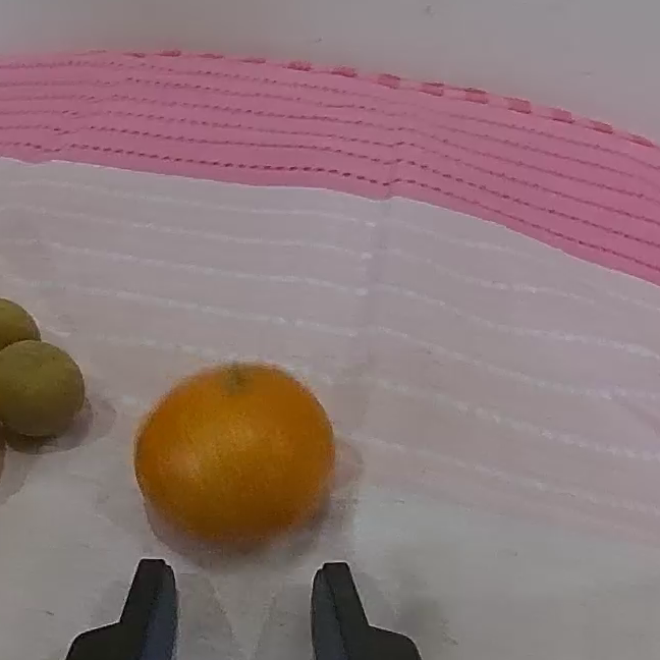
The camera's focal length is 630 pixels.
Input: If this photo were flipped top-to-bottom, on which side of centre would the cloth seen at (x=492, y=360) be: right or left?
Output: Right
Input: Pulling the cloth seen at (x=492, y=360) toward the side edge of the photo it's farthest from: right or left?
Output: Left
